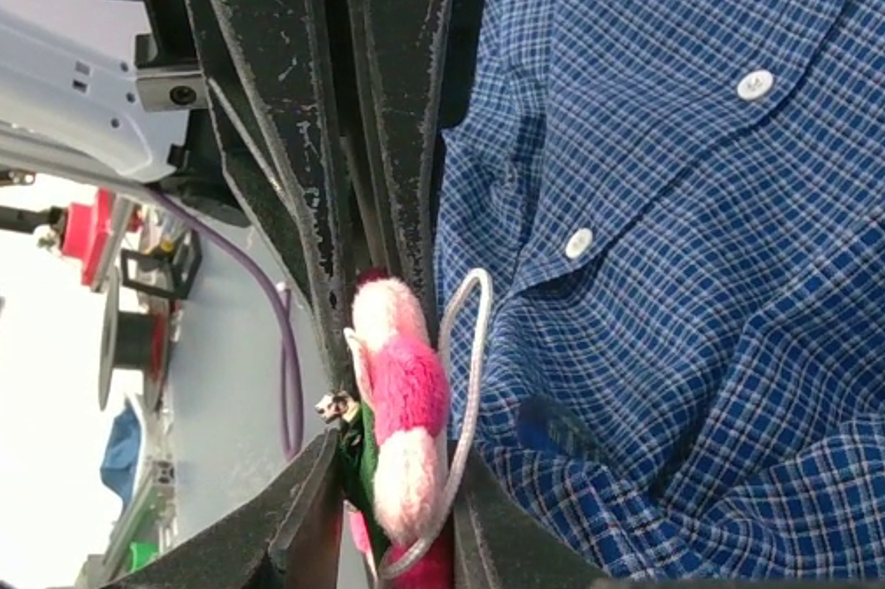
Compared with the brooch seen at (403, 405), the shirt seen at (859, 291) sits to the right in the photo.
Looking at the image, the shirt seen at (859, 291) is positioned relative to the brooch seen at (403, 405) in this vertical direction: up.
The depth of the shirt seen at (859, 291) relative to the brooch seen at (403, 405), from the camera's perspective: farther.
